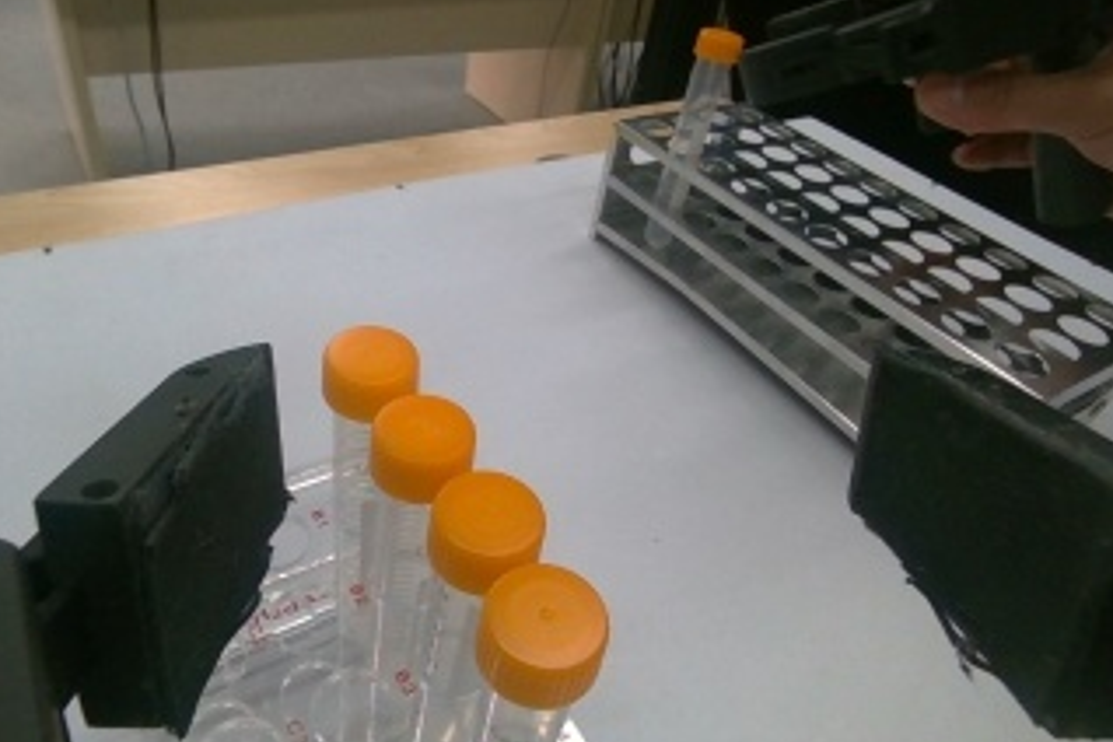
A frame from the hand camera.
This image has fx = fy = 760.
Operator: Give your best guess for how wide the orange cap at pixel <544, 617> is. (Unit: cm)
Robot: 1.9
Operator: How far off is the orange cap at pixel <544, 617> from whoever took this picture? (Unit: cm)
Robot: 12.0
